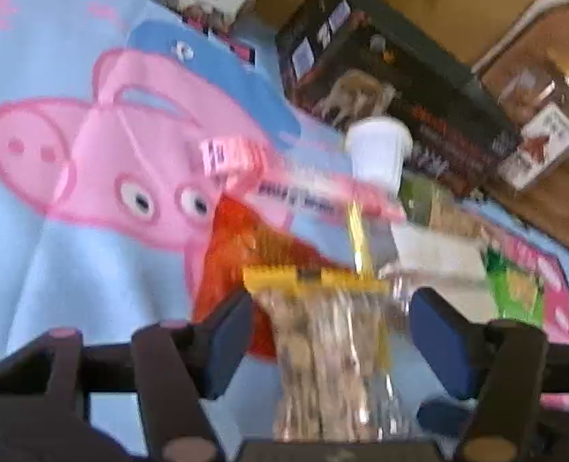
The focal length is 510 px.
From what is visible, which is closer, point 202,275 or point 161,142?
point 202,275

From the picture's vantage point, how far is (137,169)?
8.51 inches

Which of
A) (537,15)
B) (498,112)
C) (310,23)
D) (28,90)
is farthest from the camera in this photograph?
(537,15)

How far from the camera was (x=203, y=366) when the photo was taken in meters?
0.097

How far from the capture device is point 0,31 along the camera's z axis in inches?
8.06

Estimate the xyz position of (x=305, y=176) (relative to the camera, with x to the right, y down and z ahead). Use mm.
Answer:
(11, -28, 262)

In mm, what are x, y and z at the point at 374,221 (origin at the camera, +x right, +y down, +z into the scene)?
(47, -5, 261)

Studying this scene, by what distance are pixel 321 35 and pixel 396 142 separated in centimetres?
9.5

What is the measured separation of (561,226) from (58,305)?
24.98 inches

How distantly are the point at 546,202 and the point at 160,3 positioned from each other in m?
0.547

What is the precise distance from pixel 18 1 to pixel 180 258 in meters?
0.168

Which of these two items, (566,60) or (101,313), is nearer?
(101,313)

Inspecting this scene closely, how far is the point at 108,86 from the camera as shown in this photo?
0.769 ft

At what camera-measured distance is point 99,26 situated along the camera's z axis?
0.259 metres

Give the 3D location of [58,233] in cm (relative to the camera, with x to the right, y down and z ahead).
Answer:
(-8.1, 0.2, 17.0)

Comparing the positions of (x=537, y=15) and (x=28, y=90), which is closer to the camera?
(x=28, y=90)

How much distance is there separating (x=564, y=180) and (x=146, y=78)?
62.5cm

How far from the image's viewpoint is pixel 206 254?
20.9 centimetres

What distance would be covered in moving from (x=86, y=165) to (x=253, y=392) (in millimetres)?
111

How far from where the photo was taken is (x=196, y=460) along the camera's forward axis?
0.063 metres

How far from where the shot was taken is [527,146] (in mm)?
485

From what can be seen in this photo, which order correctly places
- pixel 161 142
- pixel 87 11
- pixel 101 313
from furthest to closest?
pixel 87 11 > pixel 161 142 > pixel 101 313

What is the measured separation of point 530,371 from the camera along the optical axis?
77 mm
